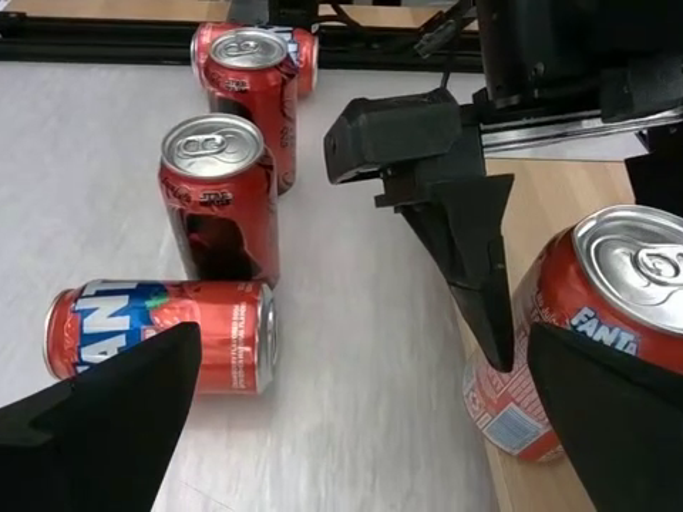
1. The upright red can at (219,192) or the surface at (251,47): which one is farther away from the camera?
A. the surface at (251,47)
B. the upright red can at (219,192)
A.
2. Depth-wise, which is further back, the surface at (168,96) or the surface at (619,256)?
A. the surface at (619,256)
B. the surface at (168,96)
B.
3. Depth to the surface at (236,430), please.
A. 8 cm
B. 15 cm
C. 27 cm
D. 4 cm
C.
